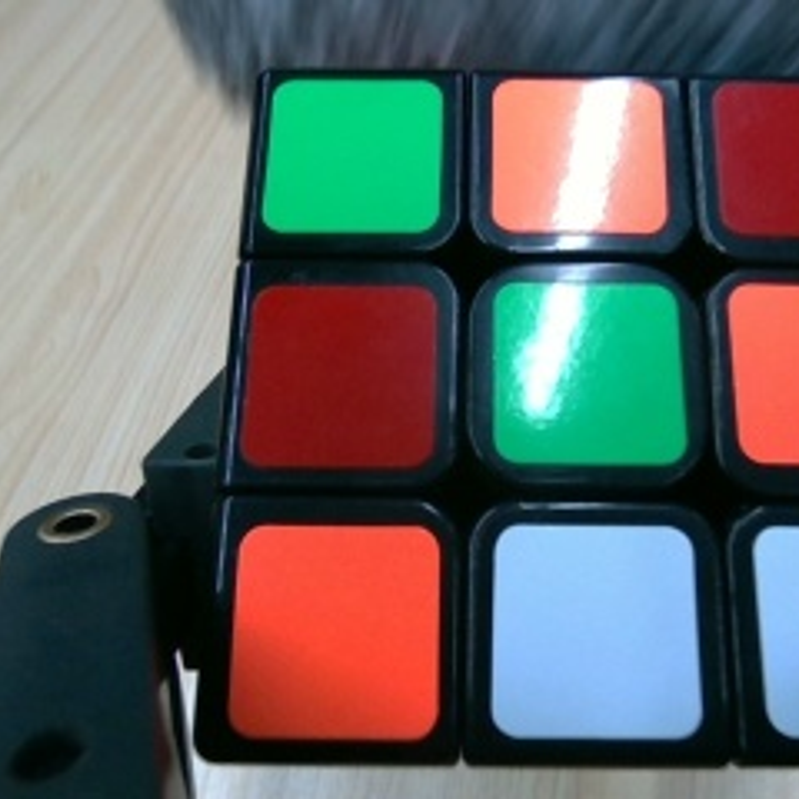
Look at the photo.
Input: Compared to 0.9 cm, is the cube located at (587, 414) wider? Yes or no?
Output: yes
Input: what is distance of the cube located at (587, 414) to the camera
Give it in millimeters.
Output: 70 mm
